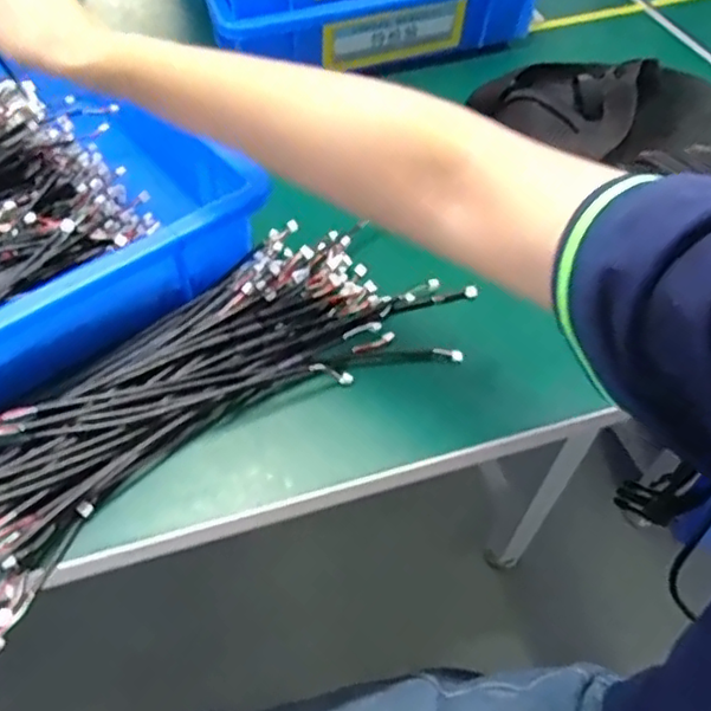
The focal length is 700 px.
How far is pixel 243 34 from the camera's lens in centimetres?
52.7

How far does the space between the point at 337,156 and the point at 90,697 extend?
100.7cm

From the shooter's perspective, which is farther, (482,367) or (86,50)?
(482,367)

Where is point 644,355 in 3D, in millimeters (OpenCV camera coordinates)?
(98, -1, 250)

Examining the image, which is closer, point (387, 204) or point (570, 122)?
point (387, 204)

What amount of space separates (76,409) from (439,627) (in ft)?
3.322

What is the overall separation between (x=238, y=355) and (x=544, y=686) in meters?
0.335

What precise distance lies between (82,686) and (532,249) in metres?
1.037

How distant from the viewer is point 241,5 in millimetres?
523

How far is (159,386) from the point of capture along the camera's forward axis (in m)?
0.381

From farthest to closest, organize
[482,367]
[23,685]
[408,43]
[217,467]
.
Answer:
[23,685], [408,43], [482,367], [217,467]

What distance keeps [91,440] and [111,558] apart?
0.062 meters

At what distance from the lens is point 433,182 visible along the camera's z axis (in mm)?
317

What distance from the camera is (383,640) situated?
4.127 feet

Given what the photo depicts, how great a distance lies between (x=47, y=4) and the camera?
0.365 metres

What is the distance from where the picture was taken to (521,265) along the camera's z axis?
0.302 m

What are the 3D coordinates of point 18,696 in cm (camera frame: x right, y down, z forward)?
(-47.4, 47.6, 98.2)

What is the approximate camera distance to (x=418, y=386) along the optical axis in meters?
0.427

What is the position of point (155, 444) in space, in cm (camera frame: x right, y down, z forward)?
(-11.1, 4.8, 38.1)

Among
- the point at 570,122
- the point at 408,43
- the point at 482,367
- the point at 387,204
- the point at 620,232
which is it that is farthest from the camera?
the point at 408,43

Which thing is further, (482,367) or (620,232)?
(482,367)

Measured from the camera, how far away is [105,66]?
13.85 inches

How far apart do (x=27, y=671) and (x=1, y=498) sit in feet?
2.654
